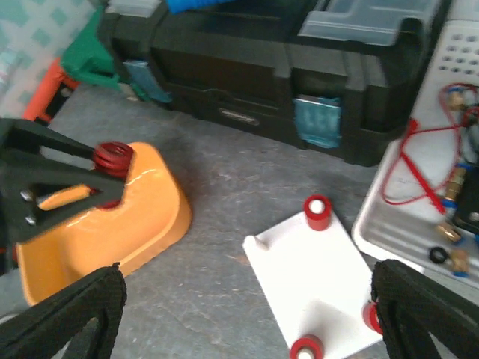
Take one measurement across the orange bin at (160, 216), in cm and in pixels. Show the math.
Real size ~ 24.3 cm
Edges: (22, 284), (174, 178)
Size in the image = sqrt((174 - 22)**2 + (284 - 178)**2) = 185 px
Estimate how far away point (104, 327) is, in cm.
8.4
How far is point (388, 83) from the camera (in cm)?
23.6
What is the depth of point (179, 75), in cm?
36.3
